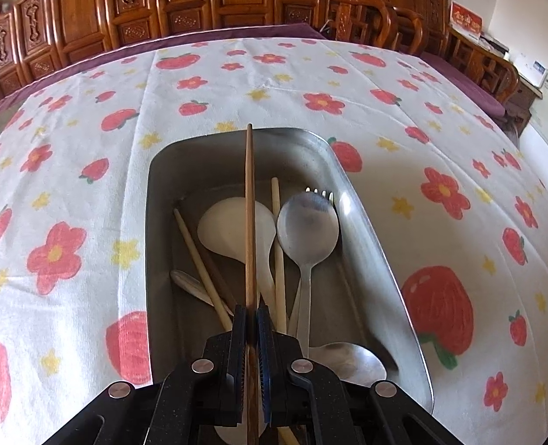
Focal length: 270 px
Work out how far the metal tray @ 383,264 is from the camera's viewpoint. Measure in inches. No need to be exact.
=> It's roughly 5 inches from the lens.
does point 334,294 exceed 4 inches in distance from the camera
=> Yes.
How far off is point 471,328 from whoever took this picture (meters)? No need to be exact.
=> Depth: 0.16 meters.
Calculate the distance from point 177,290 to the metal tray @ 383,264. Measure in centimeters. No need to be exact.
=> Best guess: 13 centimeters.
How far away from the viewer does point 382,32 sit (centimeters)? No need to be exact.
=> That's 60 centimeters.
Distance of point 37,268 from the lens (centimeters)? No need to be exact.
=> 16 centimeters or so.
